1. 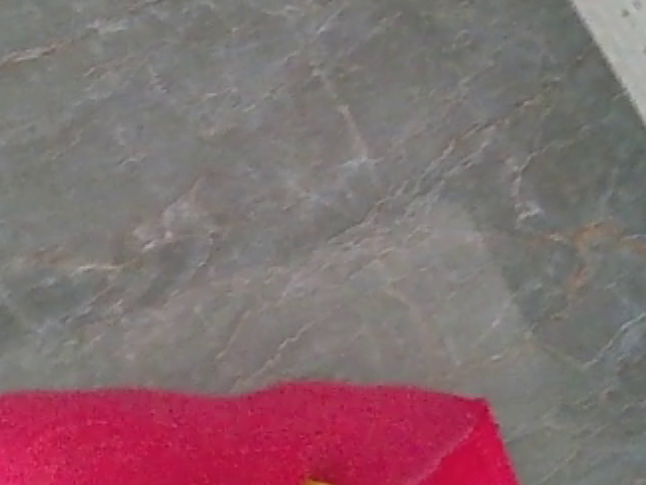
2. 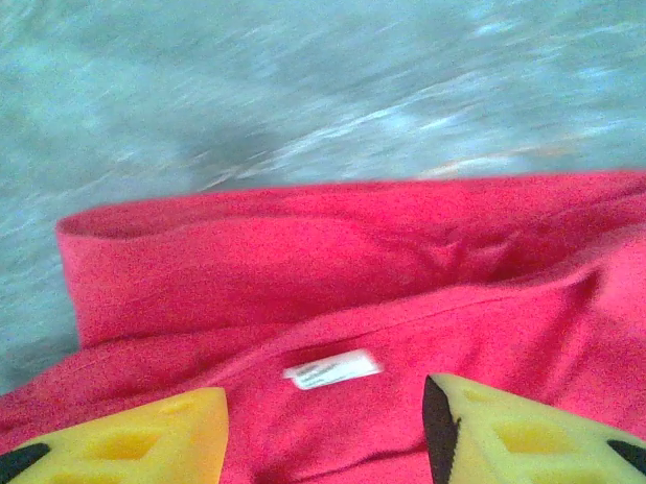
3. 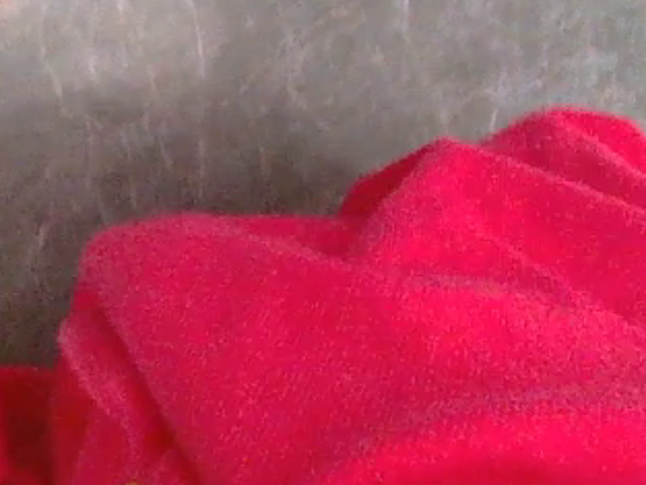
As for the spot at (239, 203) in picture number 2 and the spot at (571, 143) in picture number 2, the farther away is the spot at (571, 143) in picture number 2.
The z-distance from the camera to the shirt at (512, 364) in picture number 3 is 0.087 meters.
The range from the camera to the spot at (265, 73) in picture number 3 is 0.221 meters.
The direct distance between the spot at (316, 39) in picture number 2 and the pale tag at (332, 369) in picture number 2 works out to 0.113 meters.
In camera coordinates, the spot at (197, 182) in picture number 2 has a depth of 0.134 meters.
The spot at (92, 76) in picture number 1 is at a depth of 0.283 meters.
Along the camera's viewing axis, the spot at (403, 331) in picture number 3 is 0.089 meters out.
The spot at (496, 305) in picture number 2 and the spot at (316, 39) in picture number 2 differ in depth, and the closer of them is the spot at (316, 39) in picture number 2.
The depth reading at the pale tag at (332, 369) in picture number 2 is 0.147 meters.
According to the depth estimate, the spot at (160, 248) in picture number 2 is 0.126 meters from the camera.
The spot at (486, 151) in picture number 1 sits 0.279 meters from the camera.
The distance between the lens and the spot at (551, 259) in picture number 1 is 0.271 meters.
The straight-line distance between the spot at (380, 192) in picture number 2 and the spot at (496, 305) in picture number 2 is 0.063 meters.
